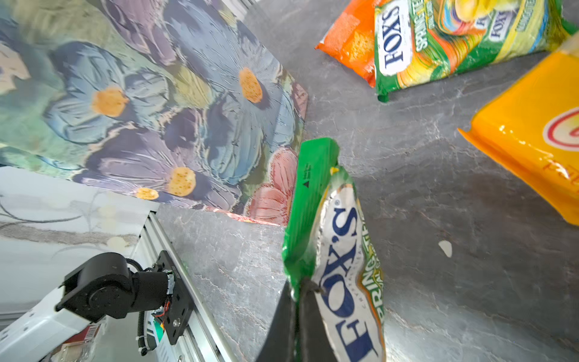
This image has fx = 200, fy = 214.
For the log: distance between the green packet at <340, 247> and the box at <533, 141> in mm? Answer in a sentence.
I'd say 125 mm.
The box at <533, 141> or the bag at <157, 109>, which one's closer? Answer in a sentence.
That's the box.
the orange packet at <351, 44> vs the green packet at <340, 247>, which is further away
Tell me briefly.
Probably the orange packet.
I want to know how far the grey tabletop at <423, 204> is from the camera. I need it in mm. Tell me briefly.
193 mm.
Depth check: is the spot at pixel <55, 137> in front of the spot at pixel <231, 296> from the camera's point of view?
yes
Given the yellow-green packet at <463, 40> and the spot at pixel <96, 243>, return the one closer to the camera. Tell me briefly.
The yellow-green packet at <463, 40>, by the look of it.
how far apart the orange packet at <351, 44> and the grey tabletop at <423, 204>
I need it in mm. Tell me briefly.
Roughly 225 mm.
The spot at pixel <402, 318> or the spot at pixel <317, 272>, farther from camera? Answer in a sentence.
The spot at pixel <402, 318> is the farther one.
